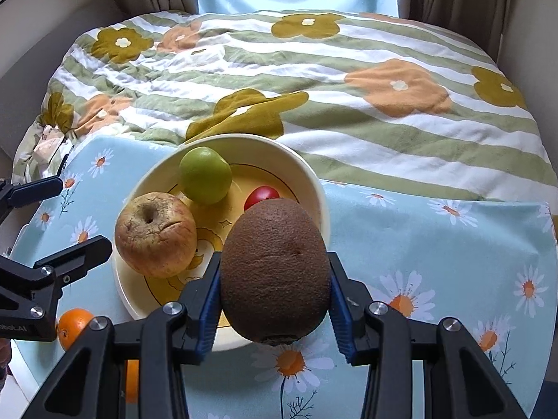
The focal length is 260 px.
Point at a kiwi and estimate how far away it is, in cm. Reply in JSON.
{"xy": [275, 264], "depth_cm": 9.2}
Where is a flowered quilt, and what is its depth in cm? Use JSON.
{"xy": [384, 102], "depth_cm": 52.4}
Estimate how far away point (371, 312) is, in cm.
7.2
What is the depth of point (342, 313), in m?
0.077
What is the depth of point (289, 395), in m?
0.152
